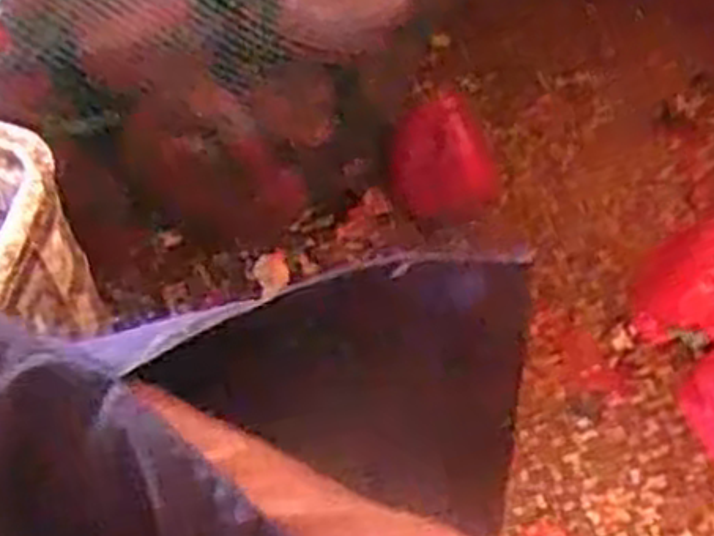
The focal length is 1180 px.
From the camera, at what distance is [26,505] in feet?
1.125

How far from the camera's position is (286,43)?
0.813 meters

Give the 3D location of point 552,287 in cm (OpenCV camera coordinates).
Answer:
(16.0, 1.6, 96.5)

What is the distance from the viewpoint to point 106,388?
1.172 ft

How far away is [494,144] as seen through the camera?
1062 mm

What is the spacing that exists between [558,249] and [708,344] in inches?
5.85

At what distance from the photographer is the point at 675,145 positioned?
103.5 cm

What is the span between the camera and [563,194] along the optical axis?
1020 millimetres

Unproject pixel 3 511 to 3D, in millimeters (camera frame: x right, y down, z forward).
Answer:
(-102, 70, 342)

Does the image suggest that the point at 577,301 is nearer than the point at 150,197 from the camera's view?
No

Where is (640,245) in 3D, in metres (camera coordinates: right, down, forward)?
(0.237, -0.019, 0.985)

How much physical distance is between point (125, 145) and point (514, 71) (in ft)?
1.450

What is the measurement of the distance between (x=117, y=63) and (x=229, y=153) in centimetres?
10.3

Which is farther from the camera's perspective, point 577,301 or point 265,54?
point 577,301

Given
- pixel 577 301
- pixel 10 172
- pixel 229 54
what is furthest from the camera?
pixel 577 301

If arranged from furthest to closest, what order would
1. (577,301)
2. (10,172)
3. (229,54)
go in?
(577,301) > (229,54) > (10,172)

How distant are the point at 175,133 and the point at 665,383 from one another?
0.420 metres

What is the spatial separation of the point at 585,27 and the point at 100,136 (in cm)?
57.8

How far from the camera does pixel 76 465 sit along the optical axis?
1.135 feet

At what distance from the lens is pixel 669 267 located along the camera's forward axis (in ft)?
3.069

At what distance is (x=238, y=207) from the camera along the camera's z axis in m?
0.867

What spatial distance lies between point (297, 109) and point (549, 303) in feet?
0.911
